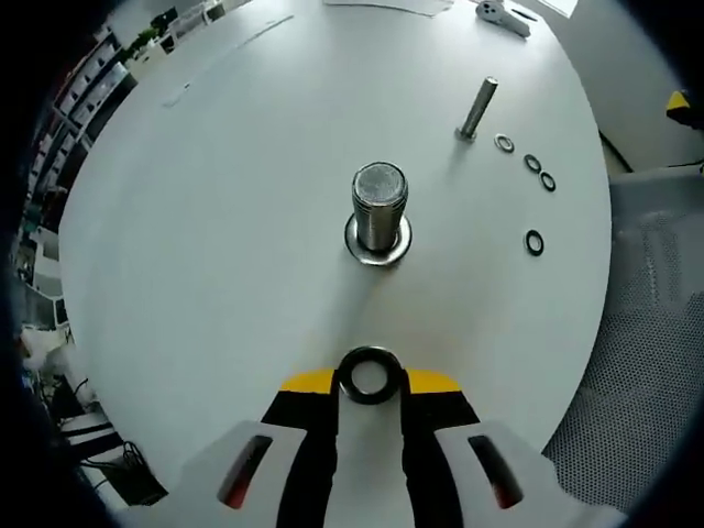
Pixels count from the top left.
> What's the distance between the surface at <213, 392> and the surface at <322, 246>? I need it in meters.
I'd say 0.13m.
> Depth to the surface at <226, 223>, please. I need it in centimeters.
Depth: 14cm.
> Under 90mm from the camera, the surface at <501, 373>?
No
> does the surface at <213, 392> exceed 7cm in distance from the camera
Yes
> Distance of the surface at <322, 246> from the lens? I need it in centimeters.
The surface at <322, 246> sits about 14cm away.
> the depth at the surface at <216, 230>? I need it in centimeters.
Approximately 14cm.
